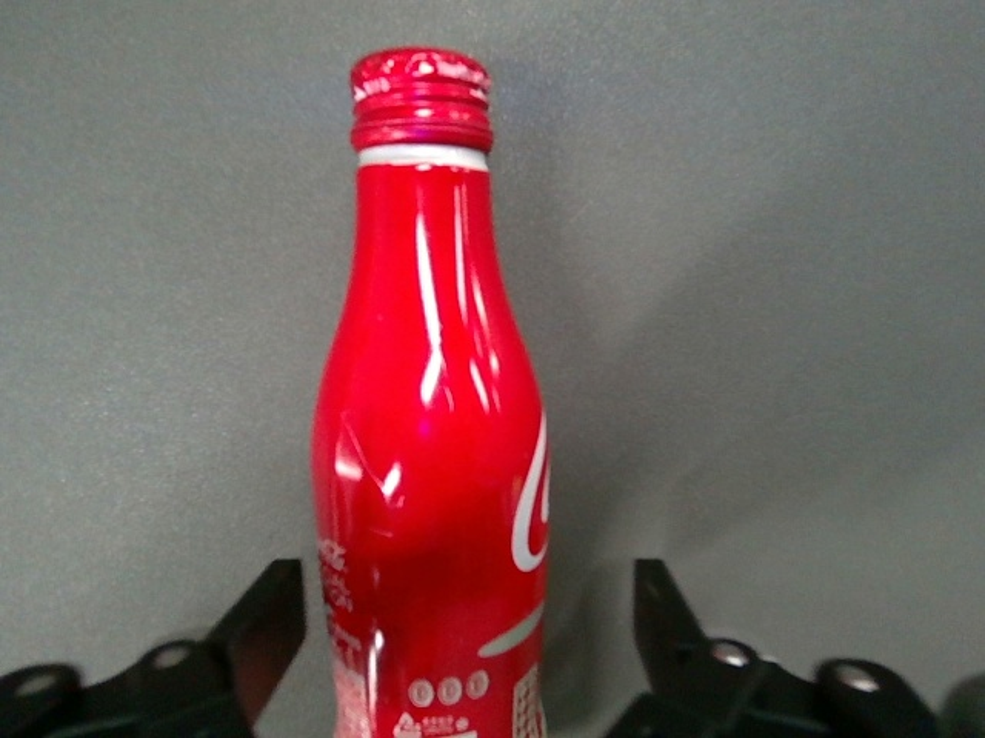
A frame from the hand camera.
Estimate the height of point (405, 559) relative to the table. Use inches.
1.8

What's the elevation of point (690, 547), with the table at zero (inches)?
0.0

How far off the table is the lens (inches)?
5.9

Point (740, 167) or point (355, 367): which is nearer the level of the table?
point (740, 167)

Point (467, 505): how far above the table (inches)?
1.8

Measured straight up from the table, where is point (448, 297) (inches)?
1.5

